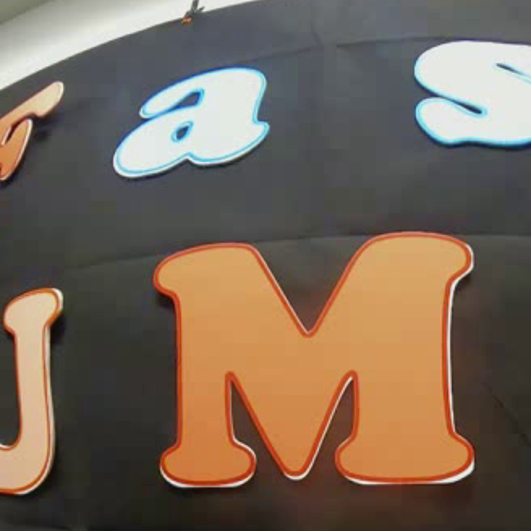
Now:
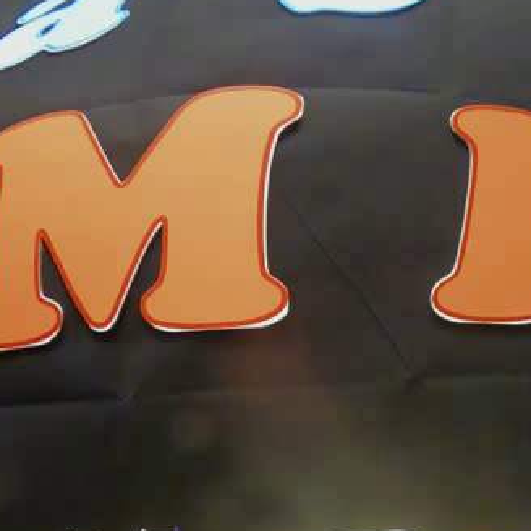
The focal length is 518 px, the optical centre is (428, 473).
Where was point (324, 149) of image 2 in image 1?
[494, 301]
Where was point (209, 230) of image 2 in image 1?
[398, 388]
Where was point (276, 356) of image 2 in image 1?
[459, 506]
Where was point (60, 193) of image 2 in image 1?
[246, 336]
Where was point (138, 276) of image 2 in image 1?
[331, 429]
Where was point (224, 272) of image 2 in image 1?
[414, 430]
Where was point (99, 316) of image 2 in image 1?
[293, 465]
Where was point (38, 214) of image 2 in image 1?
[224, 356]
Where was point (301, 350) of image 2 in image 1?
[482, 500]
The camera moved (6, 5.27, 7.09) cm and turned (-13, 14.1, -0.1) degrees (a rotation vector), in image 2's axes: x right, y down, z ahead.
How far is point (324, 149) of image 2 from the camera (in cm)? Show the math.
Match in image 1: (494, 301)
Lens distortion: too large to triangulate
Estimated depth ~ 48.8 cm
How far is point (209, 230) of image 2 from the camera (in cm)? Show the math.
Match in image 1: (398, 388)
Lens distortion: too large to triangulate
Estimated depth ~ 48.9 cm
